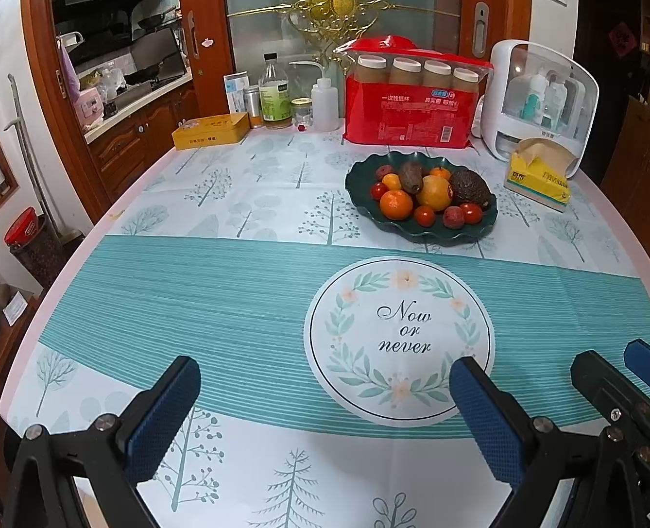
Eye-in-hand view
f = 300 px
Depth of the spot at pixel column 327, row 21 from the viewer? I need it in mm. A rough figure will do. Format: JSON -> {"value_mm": 566}
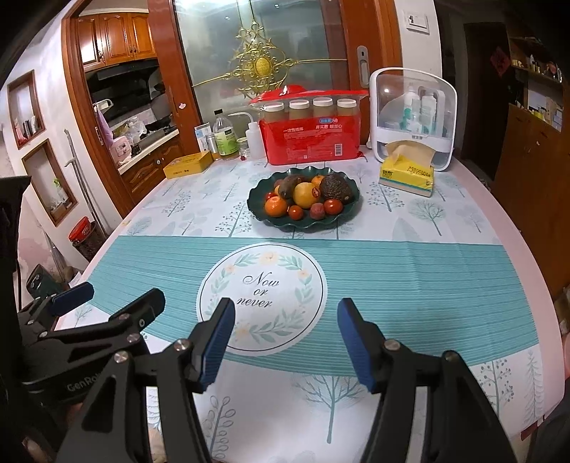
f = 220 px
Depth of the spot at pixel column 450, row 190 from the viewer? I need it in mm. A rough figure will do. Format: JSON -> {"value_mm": 440}
